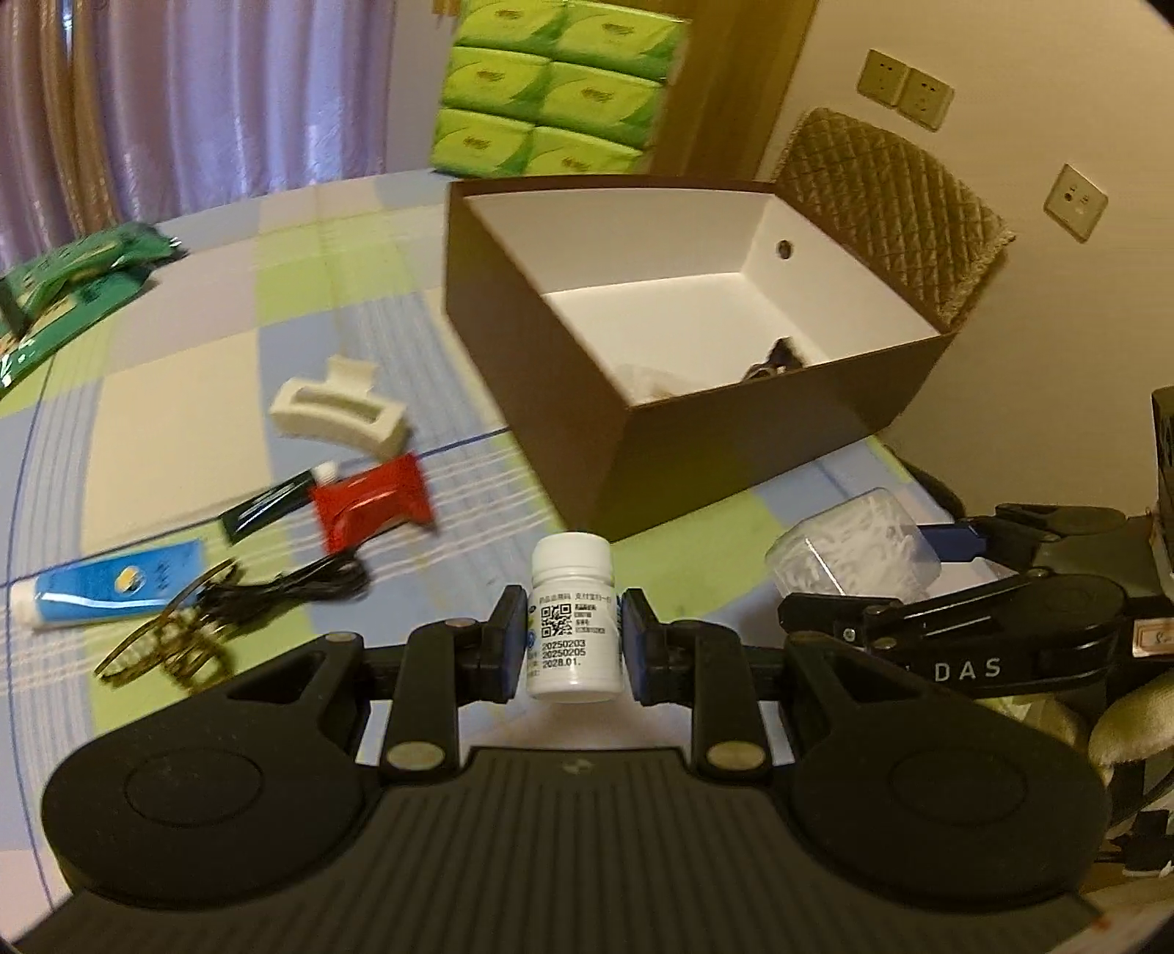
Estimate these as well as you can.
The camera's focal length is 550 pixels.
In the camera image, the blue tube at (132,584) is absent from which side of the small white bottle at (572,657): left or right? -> Right
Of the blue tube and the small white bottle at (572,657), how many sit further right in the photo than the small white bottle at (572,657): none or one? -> None
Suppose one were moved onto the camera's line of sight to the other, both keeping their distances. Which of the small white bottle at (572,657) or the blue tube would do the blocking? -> The small white bottle
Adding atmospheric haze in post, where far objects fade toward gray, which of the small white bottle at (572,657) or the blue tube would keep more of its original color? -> The small white bottle
